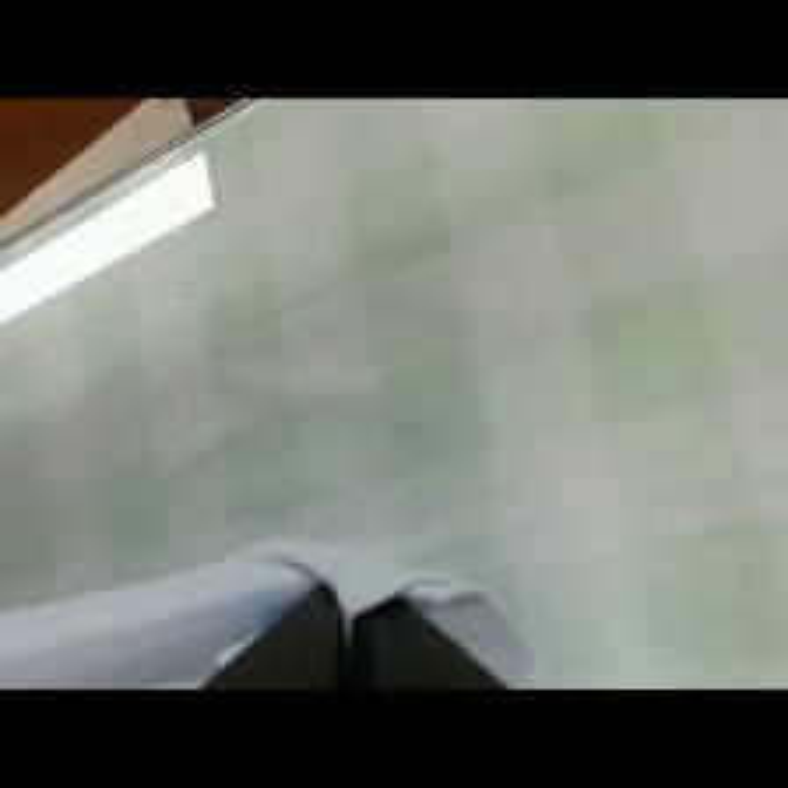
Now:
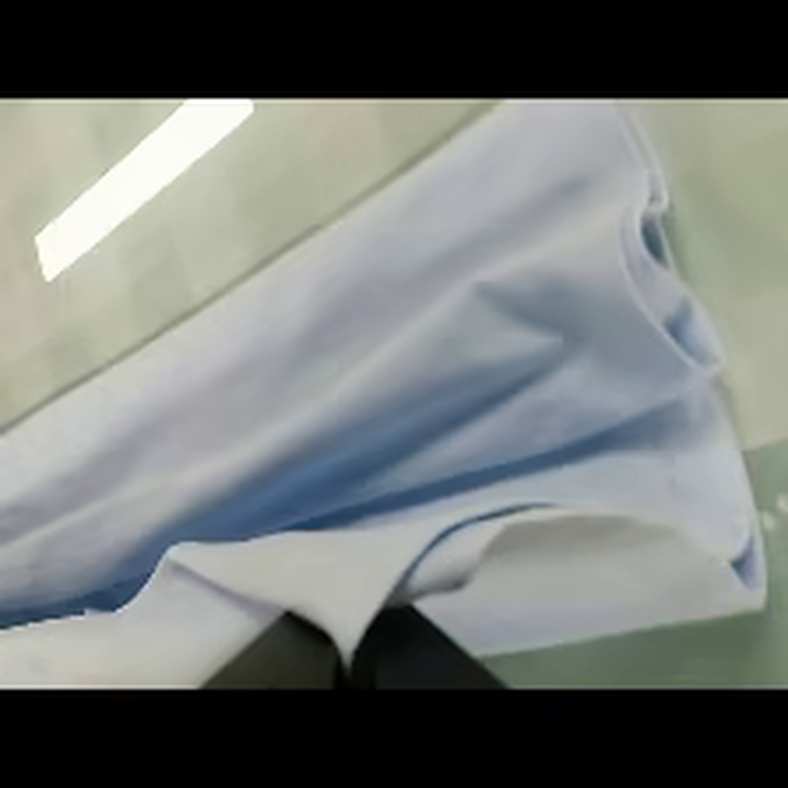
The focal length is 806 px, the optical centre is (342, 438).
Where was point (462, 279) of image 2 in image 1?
out of view
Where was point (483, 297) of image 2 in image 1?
out of view
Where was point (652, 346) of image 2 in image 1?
out of view
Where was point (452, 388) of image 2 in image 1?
out of view
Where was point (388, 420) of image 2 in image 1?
out of view
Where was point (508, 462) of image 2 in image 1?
out of view
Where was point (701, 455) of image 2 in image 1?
out of view
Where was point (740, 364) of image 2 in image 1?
out of view
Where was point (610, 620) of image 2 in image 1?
out of view
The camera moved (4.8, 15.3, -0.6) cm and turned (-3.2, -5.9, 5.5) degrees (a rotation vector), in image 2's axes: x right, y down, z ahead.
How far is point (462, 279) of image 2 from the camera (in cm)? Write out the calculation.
Match in image 1: out of view, so can't triangulate
Estimated depth ≈ 28.0 cm
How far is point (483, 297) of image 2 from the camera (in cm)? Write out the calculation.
Match in image 1: out of view, so can't triangulate
Estimated depth ≈ 27.0 cm
